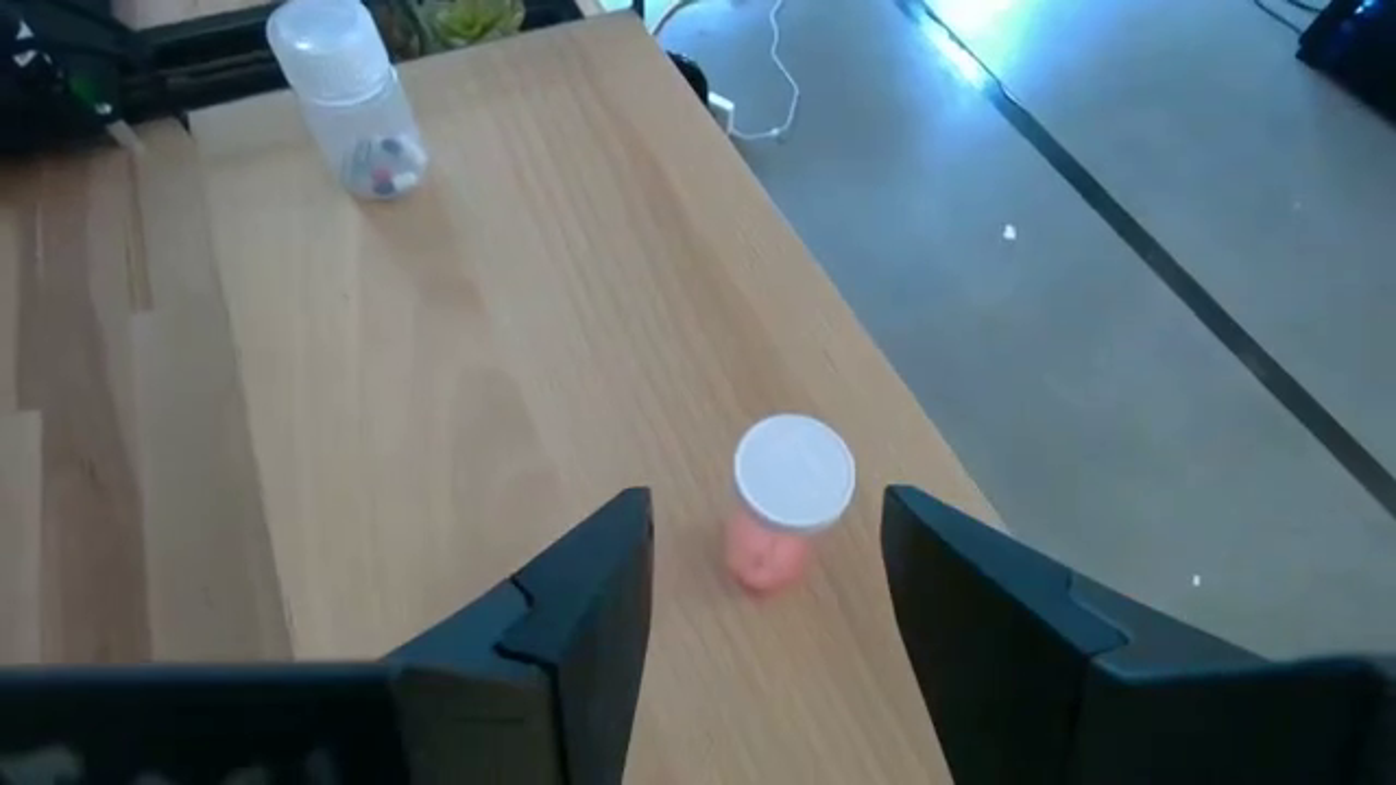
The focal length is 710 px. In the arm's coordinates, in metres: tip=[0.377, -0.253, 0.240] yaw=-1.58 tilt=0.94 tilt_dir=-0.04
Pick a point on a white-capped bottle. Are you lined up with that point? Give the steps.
White-capped bottle: pixel (371, 166)
Going straight down, the gripper lands at: (733, 662)
Gap right in the picture ≈ -0.134 m
Gap up in the picture ≈ 0.167 m
Picture right, in the arm's axes = (cos(yaw), sin(yaw)) = (cos(-1.58), sin(-1.58)) = (-0.009, -1.000)
Picture up, in the arm's axes = (-sin(yaw), cos(yaw)) = (1.000, -0.009)
Move = gap right × picture right + gap up × picture up = -0.134 × (-0.009, -1.000) + 0.167 × (1.000, -0.009) = (0.168, 0.132) m
Target = tip + move = (0.377, -0.253) + (0.168, 0.132) = (0.545, -0.121) m
Distance to move = √(0.168² + 0.132²) = 0.214 m
Lined up (within 0.02 m)? 0.214 ≥ 0.02, so no
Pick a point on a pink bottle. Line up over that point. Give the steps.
Pink bottle: pixel (792, 465)
Going straight down, the gripper lands at: (733, 662)
Gap right in the picture ≈ 0.008 m
Gap up in the picture ≈ 0.027 m
Picture right, in the arm's axes = (cos(yaw), sin(yaw)) = (cos(-1.58), sin(-1.58)) = (-0.009, -1.000)
Picture up, in the arm's axes = (-sin(yaw), cos(yaw)) = (1.000, -0.009)
Move = gap right × picture right + gap up × picture up = 0.008 × (-0.009, -1.000) + 0.027 × (1.000, -0.009) = (0.027, -0.008) m
Target = tip + move = (0.377, -0.253) + (0.027, -0.008) = (0.404, -0.261) m
Distance to move = √(0.027² + (-0.008)²) = 0.028 m
Lined up to begin with (within 0.02 m)? 0.028 ≥ 0.02, so no
